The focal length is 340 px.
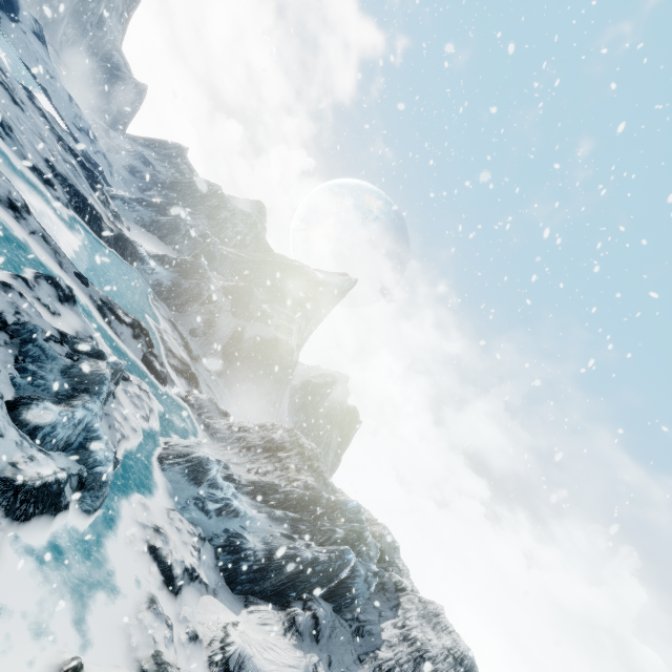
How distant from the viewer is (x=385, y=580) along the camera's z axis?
15.7 m

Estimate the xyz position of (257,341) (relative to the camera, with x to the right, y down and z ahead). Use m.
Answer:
(-10.64, 0.79, 45.69)

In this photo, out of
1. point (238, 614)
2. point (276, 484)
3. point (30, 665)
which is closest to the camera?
point (30, 665)

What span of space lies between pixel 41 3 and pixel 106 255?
95.2m

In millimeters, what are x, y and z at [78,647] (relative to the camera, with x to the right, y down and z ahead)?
(-4199, 5071, 5473)

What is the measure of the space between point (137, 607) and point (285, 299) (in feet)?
187

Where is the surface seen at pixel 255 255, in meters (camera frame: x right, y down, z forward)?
(-15.61, -15.61, 65.31)

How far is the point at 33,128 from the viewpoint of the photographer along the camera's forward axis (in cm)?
2372

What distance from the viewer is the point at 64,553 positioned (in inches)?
249

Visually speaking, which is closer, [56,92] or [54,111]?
[54,111]

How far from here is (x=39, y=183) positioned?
1811 centimetres

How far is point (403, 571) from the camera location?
17422 mm

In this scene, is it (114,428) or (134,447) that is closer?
(114,428)

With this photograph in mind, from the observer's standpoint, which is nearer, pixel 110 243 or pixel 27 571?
pixel 27 571

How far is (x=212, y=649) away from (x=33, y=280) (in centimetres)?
1181

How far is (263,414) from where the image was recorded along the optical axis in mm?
44500

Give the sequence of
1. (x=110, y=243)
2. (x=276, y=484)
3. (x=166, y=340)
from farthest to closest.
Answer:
(x=110, y=243), (x=166, y=340), (x=276, y=484)

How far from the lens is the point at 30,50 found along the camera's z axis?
47.5m

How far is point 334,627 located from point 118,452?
9.57 metres

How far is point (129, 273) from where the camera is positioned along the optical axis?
29.3 m

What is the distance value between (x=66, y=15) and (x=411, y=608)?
128508 mm

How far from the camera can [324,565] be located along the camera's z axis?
12875 millimetres

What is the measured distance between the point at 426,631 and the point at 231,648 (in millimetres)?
8709
